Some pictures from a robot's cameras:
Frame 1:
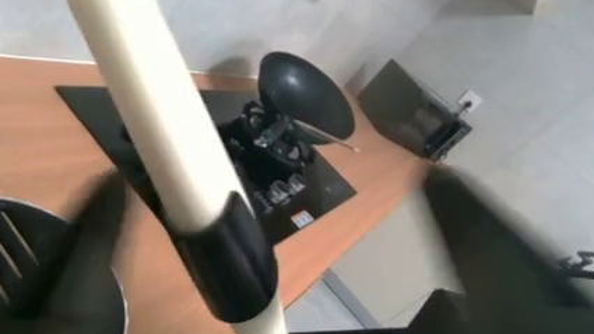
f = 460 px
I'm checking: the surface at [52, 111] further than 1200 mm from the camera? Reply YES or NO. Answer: NO
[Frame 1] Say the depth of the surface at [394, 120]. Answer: 1541 mm
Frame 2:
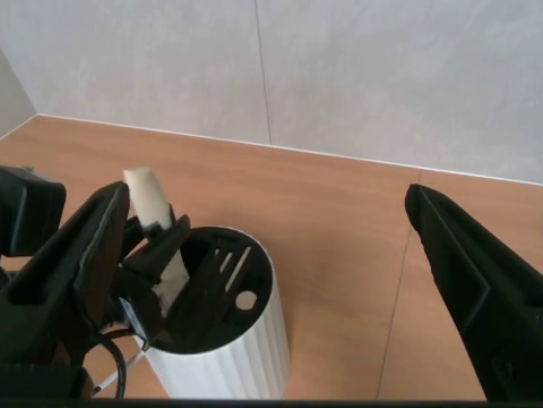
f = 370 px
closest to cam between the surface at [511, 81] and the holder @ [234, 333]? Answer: the holder @ [234, 333]
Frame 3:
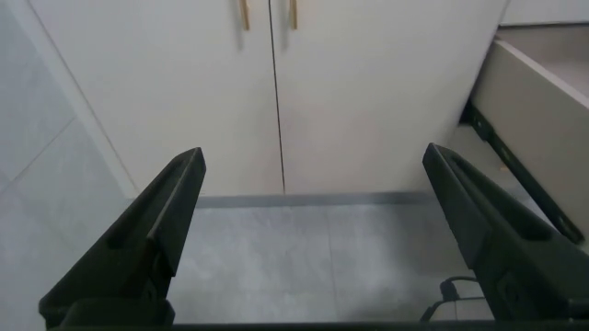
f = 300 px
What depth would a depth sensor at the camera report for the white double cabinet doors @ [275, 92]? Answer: 596 mm
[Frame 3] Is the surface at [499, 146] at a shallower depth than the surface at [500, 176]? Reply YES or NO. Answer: YES
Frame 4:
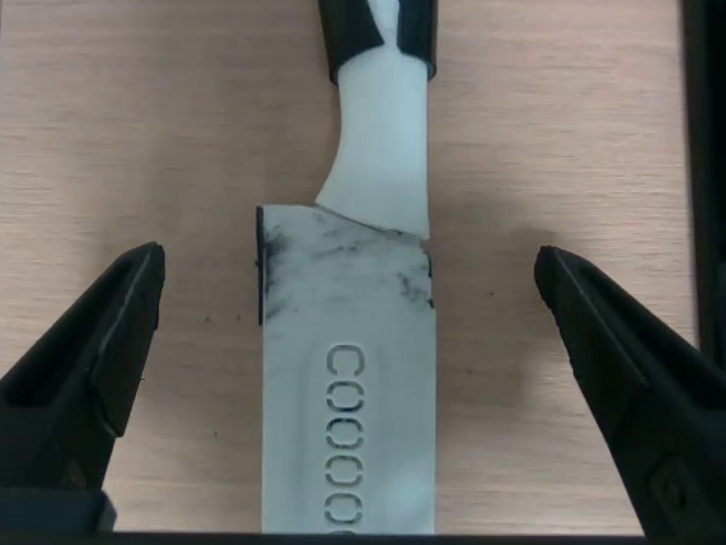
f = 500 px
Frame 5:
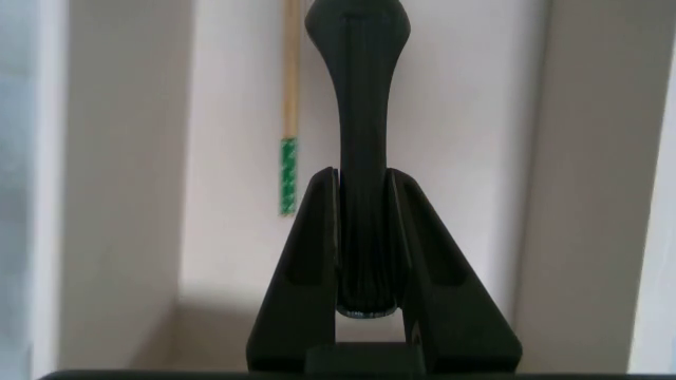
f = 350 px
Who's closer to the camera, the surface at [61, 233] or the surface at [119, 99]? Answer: the surface at [61, 233]
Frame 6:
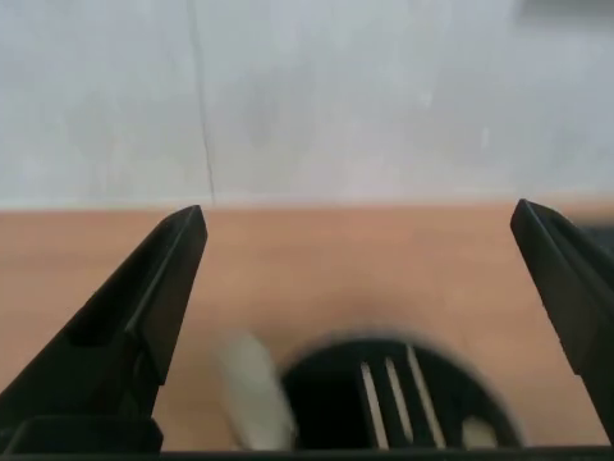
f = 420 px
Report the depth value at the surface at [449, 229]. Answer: 649 mm
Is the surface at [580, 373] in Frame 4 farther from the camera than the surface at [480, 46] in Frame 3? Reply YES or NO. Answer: NO
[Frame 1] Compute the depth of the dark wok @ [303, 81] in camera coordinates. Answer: 1050 mm
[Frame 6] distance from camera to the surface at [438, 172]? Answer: 676 mm
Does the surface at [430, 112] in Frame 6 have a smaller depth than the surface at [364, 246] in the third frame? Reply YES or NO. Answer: YES
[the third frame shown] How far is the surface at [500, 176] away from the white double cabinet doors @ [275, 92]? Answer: 634 mm
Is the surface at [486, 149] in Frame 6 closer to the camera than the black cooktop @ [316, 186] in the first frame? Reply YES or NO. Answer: YES
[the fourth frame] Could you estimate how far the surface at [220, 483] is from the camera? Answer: 132 mm
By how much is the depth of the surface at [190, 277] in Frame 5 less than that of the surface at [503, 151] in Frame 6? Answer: 276 mm
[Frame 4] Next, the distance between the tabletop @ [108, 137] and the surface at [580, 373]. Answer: 134 mm
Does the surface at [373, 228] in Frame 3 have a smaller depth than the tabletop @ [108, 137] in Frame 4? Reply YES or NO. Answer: NO
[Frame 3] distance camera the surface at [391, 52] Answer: 542 mm
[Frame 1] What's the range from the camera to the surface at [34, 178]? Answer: 504 mm
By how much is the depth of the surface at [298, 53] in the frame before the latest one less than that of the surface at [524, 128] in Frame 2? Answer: 257 mm
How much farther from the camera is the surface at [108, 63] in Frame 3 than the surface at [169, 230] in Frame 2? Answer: 224 mm
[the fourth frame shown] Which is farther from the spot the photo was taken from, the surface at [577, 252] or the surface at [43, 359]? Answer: the surface at [577, 252]
